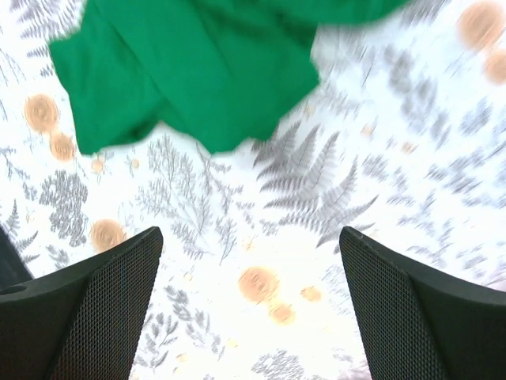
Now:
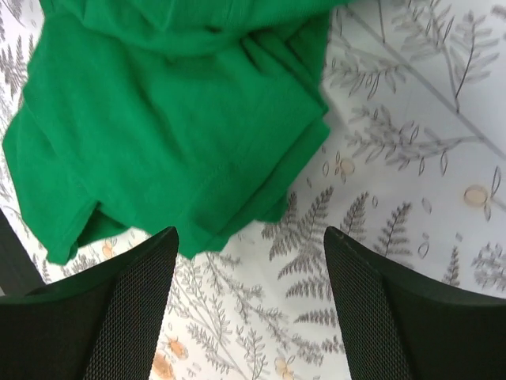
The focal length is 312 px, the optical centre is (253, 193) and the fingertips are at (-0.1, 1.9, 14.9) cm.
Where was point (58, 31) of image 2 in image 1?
out of view
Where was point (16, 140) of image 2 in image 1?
[87, 46]
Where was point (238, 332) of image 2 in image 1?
[217, 222]
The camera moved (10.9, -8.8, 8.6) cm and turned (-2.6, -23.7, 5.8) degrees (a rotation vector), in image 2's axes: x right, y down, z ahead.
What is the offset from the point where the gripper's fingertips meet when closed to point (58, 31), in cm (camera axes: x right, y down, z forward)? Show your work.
Same point in image 1: out of view, so can't triangulate
Estimated depth ≈ 17.1 cm
Right of the camera ≈ -10.9 cm
Down from the camera ≈ -9.0 cm
Offset = (right, down, depth) - fingertips = (-10.9, -9.0, 17.1) - (-0.1, 1.9, 14.9) = (-10.8, -10.9, 2.2) cm
If I closed now, would that point be between the fingertips? no
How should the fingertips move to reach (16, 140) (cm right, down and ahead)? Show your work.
Same point in image 1: (87, 46)
Lens distortion: small
Corrected for the turn = (87, 46) rotated by (2.6, 23.7, -5.8) degrees = (215, 58)
Disparity in x = 215 - 16 = 199 px
Pixels from centre = 215 - 253 = -38 px
Depth = (focal length × move right - pixels from centre × move ahead) / disparity = (312 × 10.9 - (-38) × 8.6) / 199 = (3400.8 - (-326.8)) / 199 = 3727.6 / 199 = 18.7 cm
Right of the camera ≈ -14.4 cm
Down from the camera ≈ -3.2 cm
Offset = (right, down, depth) - fingertips = (-14.4, -3.2, 18.7) - (-0.1, 1.9, 14.9) = (-14.3, -5.1, 3.8) cm
If I closed now, would that point be between the fingertips? no
